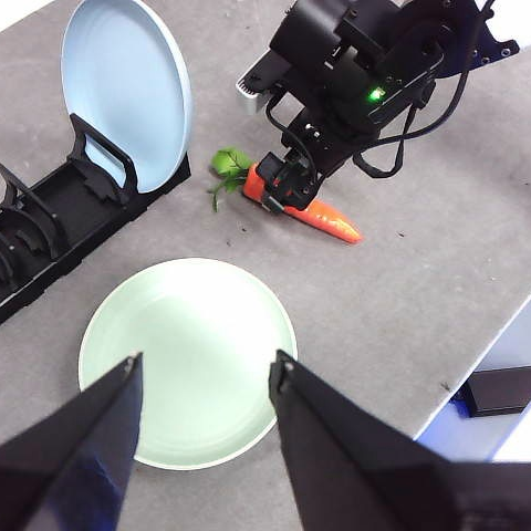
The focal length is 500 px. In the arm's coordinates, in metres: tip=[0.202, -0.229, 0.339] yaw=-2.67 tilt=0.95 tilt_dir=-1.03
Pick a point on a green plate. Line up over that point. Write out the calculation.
Green plate: pixel (208, 326)
Spot straight below the gripper: (247, 526)
Offset right in the picture ≈ -0.029 m
Offset up in the picture ≈ 0.173 m
Picture right, in the arm's axes = (cos(yaw), sin(yaw)) = (cos(-2.67), sin(-2.67)) = (-0.891, -0.454)
Picture up, in the arm's axes = (-sin(yaw), cos(yaw)) = (0.454, -0.891)
Move = offset right · picture right + offset up · picture up = -0.029 · (-0.891, -0.454) + 0.173 · (0.454, -0.891) = (0.104, -0.141) m
New position = tip + move = (0.202, -0.229) + (0.104, -0.141) = (0.306, -0.370) m
Distance to move = √(0.104² + (-0.141)²) = 0.175 m
Lined up already (within 0.02 m)? 0.175 ≥ 0.02, so no
